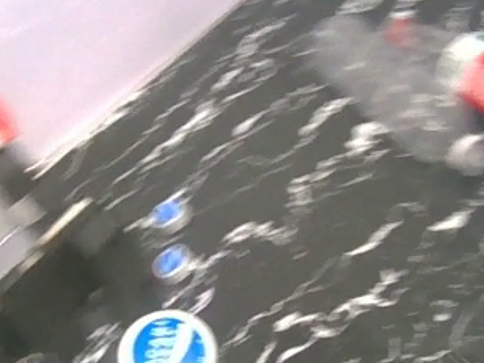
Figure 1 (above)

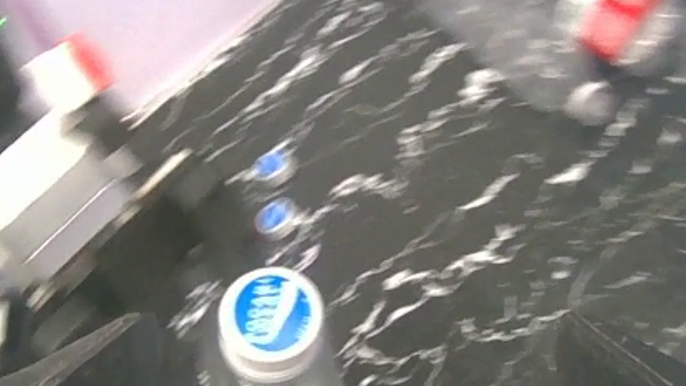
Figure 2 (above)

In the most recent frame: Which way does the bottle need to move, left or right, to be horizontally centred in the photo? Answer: left
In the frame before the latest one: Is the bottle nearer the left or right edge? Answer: right
